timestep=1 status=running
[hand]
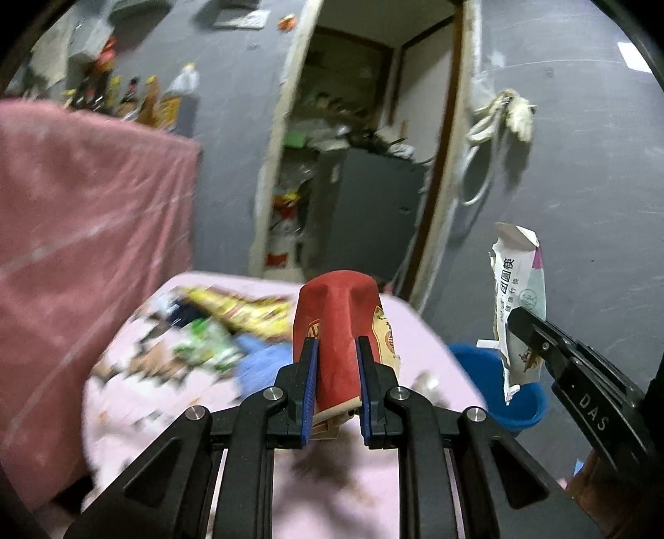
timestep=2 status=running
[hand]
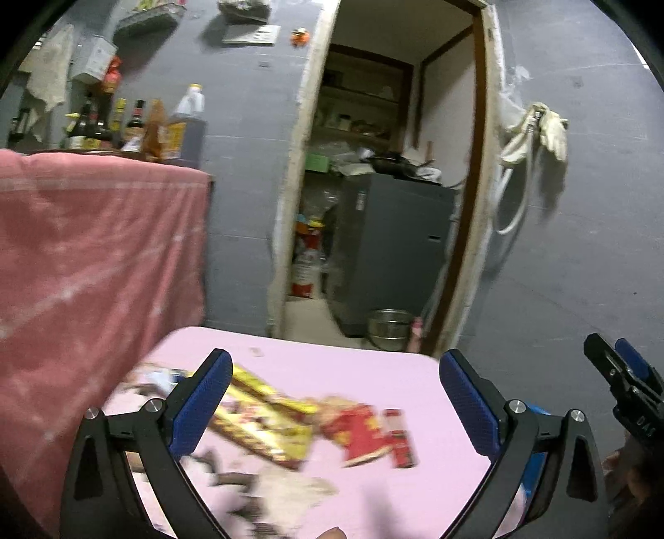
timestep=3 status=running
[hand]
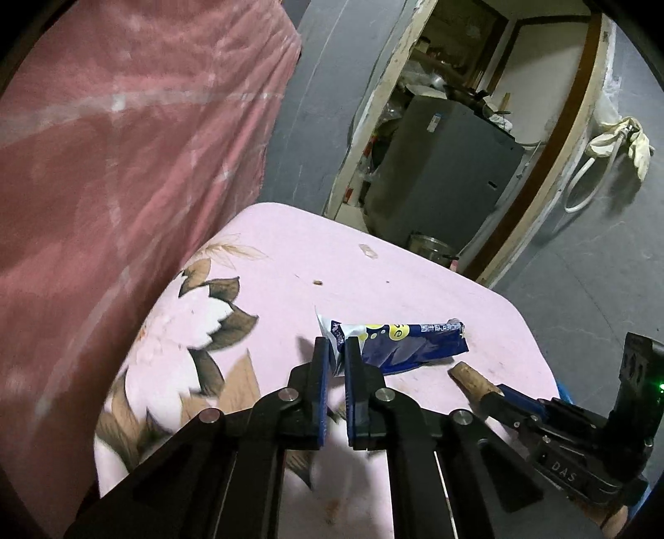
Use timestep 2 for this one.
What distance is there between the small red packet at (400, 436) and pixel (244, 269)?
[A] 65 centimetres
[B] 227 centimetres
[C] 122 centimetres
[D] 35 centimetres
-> A
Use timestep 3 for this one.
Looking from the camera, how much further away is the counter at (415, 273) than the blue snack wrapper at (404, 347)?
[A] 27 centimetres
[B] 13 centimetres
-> B
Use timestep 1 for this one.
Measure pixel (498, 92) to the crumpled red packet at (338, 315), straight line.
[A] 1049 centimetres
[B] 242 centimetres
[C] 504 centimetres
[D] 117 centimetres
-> D
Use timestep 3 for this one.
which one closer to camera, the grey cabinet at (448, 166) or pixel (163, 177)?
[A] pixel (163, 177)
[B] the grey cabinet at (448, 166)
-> A
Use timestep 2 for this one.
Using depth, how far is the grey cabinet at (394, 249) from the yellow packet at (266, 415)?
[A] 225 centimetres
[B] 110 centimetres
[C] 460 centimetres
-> B
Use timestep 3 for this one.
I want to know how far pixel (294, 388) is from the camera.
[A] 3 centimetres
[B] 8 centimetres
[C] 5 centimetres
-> B
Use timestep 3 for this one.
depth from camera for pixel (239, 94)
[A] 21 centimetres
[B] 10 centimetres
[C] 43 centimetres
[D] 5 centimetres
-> A
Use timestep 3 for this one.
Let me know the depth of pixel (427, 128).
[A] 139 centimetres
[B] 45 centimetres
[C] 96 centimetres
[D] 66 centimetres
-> C
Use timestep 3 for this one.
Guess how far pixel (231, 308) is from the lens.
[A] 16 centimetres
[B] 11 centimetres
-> A
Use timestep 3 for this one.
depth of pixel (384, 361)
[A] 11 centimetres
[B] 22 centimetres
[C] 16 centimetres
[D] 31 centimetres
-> C
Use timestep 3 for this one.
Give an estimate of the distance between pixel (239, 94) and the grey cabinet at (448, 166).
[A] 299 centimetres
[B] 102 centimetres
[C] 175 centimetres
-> B
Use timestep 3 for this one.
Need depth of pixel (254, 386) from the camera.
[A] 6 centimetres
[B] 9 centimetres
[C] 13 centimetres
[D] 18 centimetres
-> C
